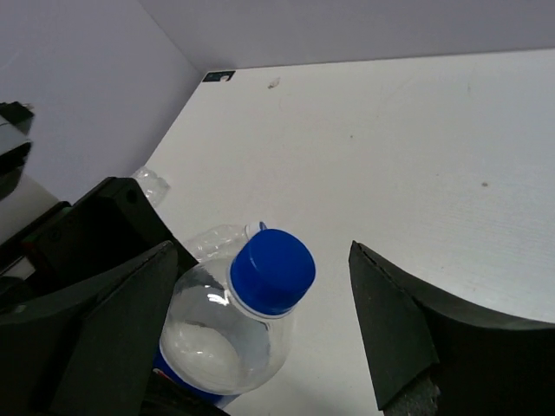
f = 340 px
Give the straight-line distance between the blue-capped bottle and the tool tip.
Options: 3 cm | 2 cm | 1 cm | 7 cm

3 cm

